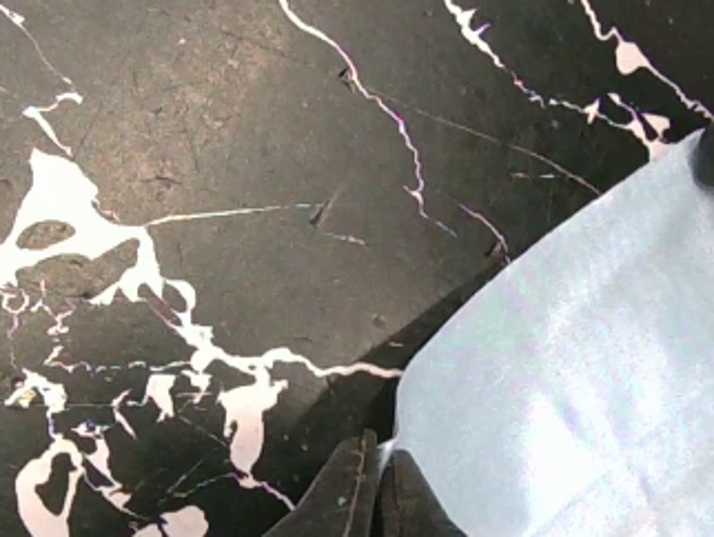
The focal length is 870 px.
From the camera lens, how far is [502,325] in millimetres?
176

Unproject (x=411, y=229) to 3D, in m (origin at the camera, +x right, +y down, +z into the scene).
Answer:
(0.011, -0.008, 0.178)

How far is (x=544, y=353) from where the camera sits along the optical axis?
0.584 feet

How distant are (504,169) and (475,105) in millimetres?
14

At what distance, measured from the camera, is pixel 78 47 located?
165 mm

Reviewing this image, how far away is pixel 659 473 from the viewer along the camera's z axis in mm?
183

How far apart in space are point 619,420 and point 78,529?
111mm

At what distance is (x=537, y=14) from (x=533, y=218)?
43mm

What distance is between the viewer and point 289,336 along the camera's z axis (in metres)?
0.170

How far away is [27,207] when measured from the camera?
0.161m

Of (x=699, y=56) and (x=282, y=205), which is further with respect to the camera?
(x=699, y=56)

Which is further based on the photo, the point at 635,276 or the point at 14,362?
the point at 635,276

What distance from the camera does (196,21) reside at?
171 mm

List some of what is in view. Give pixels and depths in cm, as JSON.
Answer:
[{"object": "cloth", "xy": [670, 442], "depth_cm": 18.4}]

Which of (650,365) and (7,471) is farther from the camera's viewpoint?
(650,365)

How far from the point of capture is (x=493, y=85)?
185 millimetres

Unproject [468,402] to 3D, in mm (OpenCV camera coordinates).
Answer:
(23, 27, 173)

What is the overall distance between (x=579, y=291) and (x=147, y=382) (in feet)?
0.292
